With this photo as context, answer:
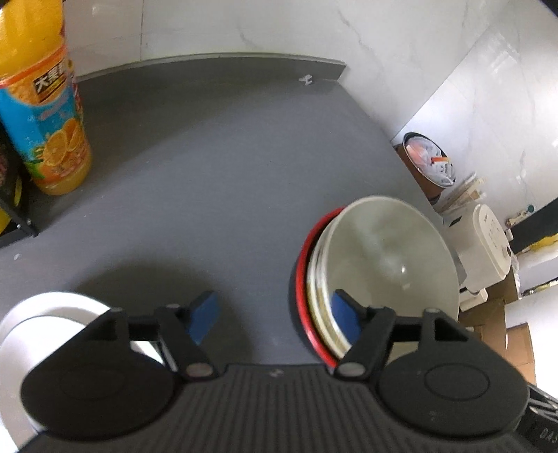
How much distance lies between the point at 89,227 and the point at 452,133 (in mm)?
1098

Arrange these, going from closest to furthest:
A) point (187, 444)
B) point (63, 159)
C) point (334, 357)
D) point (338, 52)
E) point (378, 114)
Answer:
point (187, 444), point (334, 357), point (63, 159), point (338, 52), point (378, 114)

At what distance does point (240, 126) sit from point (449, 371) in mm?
372

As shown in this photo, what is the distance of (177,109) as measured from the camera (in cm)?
33.2

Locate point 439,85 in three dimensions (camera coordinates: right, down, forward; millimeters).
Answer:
(629, -561, 708)

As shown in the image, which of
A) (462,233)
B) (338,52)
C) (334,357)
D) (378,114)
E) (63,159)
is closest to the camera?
(334,357)

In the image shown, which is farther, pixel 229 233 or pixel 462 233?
pixel 462 233

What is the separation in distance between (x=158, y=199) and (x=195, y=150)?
86mm

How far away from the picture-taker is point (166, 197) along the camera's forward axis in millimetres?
275

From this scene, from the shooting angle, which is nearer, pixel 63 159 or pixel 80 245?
pixel 63 159

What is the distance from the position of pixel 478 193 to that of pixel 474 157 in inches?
7.17

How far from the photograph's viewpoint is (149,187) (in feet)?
0.89

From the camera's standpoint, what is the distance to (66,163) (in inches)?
7.89

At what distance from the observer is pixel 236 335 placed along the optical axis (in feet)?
0.79

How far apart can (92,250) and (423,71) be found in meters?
0.94

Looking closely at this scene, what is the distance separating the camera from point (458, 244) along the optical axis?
0.53m

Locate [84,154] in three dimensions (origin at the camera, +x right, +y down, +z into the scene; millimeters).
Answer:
(-216, -89, 226)

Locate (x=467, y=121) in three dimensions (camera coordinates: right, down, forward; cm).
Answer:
(71.3, -41.1, 68.3)

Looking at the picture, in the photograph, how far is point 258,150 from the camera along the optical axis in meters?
0.34

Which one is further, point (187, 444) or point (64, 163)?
point (64, 163)

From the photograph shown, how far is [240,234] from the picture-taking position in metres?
0.28

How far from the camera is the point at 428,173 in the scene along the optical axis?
2.280 feet

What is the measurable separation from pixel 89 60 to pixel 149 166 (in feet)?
0.69
